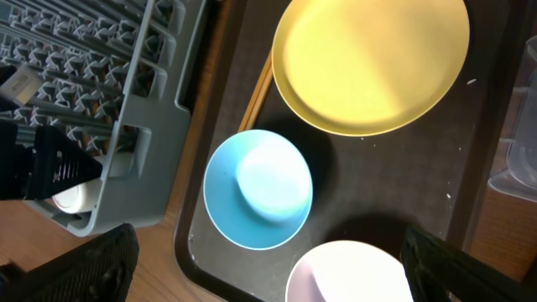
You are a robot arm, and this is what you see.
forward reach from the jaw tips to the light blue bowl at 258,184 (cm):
20.1
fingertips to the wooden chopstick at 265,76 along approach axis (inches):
10.2
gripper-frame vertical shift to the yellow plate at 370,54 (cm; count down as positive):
-4.5
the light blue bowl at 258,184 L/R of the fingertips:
left
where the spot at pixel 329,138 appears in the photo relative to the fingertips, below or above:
above
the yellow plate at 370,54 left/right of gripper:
right
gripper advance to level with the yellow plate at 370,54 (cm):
22.6
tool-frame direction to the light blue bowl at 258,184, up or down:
down
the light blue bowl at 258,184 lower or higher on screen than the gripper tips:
higher
